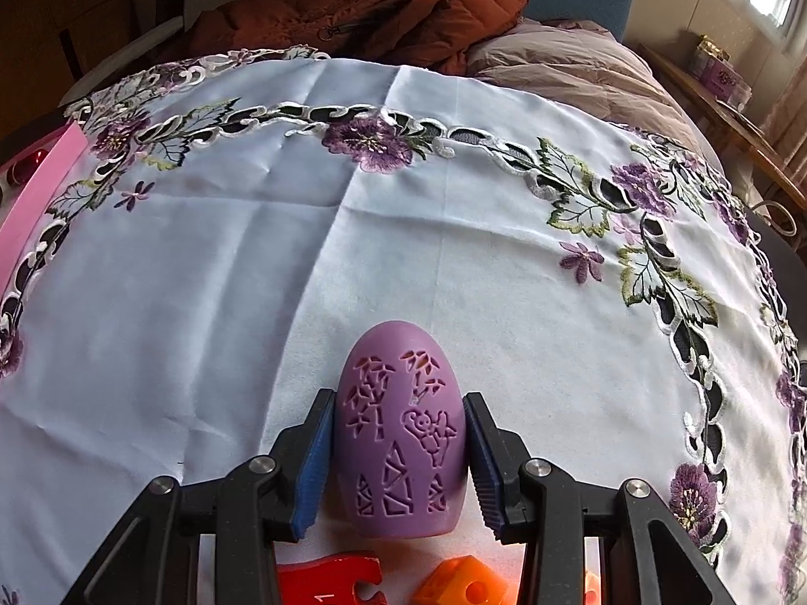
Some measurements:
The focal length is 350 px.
In this image, which is closer: the purple carved egg or the embroidered white cloth?
the purple carved egg
What's the purple carved egg's width? Round it.
~4 cm
Tell me the distance from the camera to the brown jacket. Round it.
~37 cm
Give me the direct distance from the embroidered white cloth at (252, 208) to the brown jacket at (421, 22). Round it.
~44 cm
